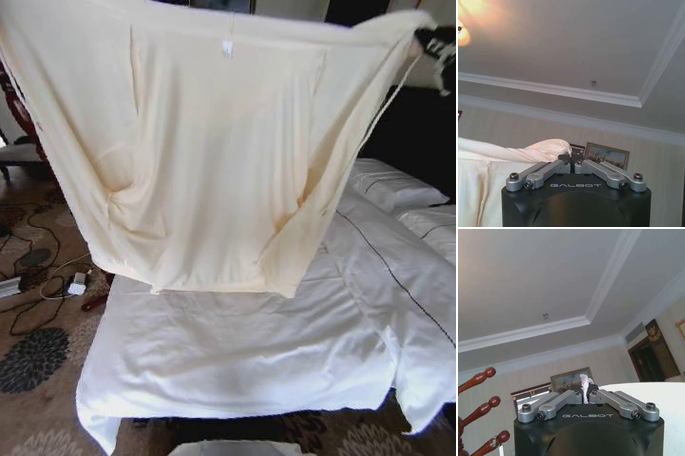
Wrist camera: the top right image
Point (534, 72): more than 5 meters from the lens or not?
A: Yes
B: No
B
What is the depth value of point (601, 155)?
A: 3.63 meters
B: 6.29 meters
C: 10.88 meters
A
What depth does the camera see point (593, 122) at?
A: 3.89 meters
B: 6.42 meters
A
